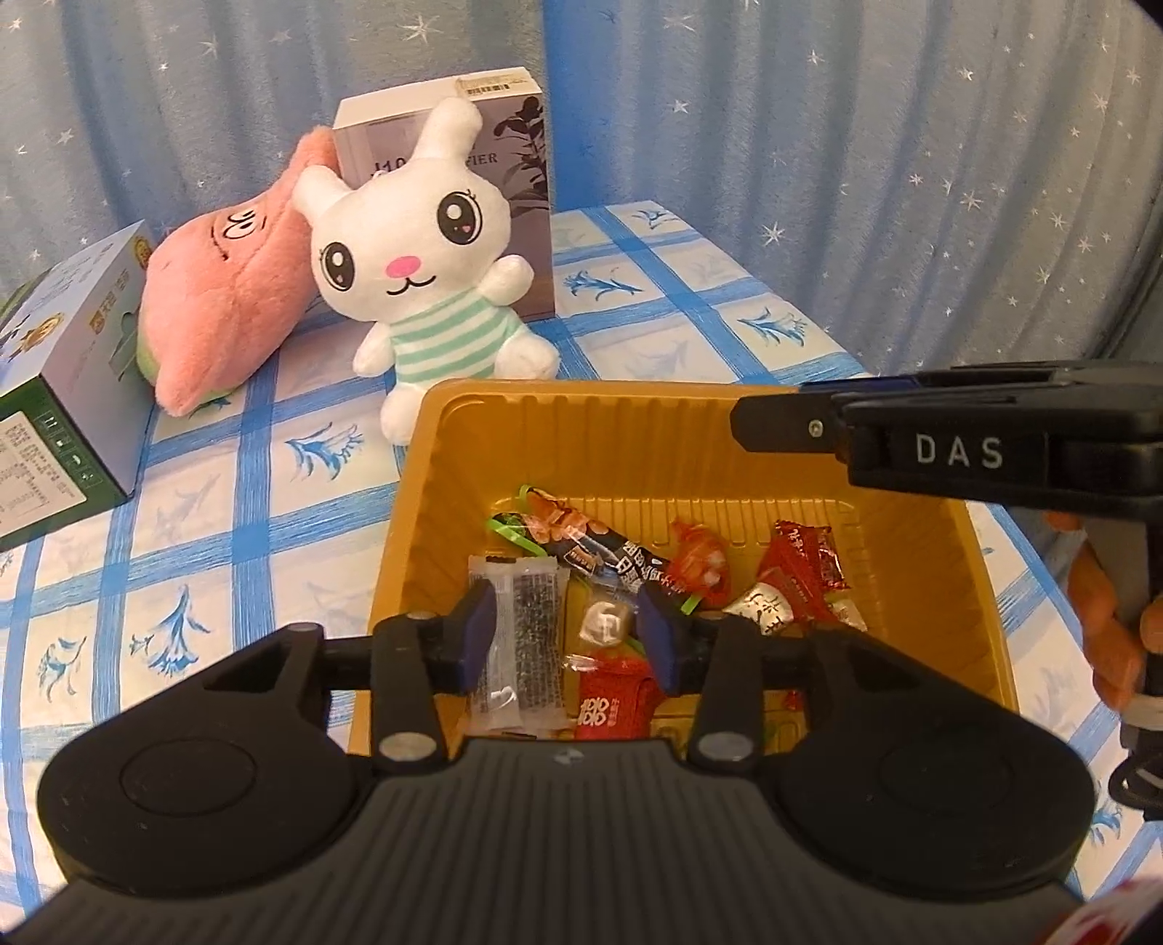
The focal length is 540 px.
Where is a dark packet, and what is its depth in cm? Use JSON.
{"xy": [583, 543], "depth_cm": 25.6}
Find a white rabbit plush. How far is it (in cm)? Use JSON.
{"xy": [405, 251], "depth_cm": 26.5}
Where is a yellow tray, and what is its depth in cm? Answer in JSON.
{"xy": [632, 454], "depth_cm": 28.1}
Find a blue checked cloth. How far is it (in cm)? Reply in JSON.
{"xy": [256, 520], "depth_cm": 29.9}
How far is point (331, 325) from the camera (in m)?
0.43
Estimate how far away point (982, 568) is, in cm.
19.6
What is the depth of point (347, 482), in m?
0.32
